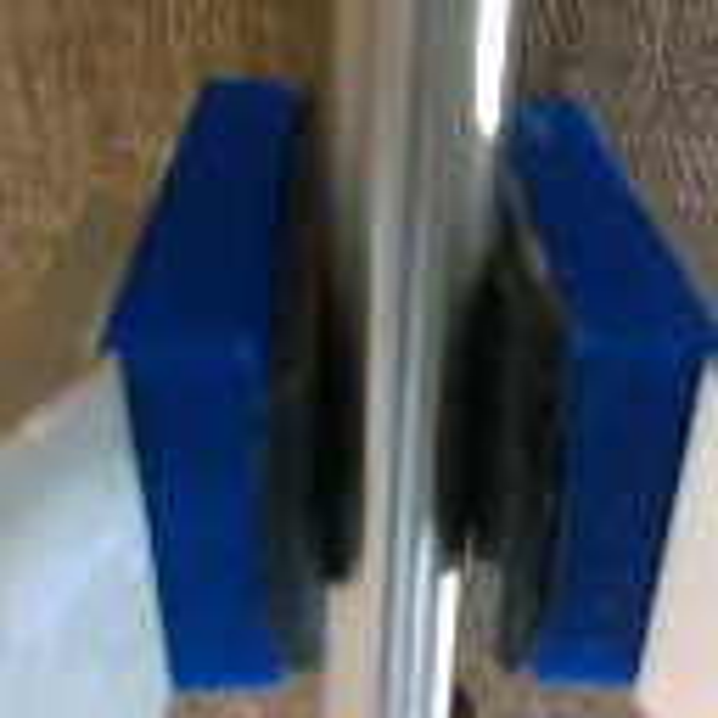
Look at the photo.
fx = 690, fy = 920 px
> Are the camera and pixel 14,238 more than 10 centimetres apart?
Yes.
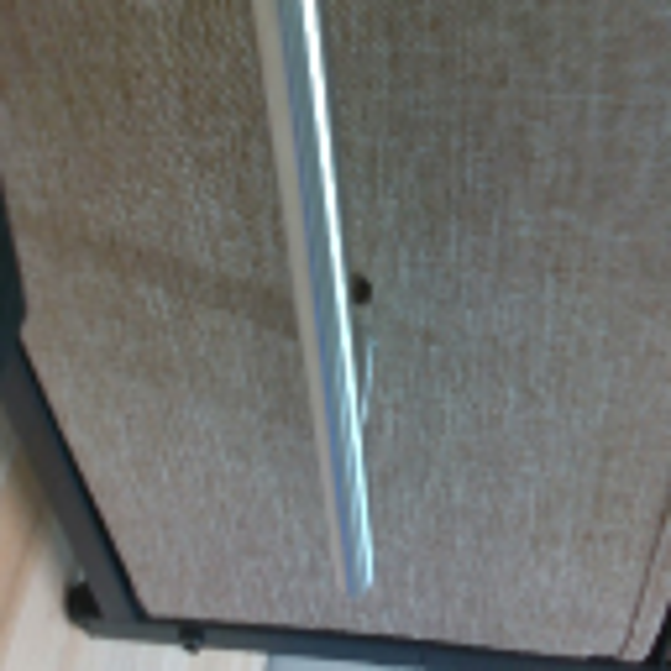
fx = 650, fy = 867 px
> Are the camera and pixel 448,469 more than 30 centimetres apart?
No.
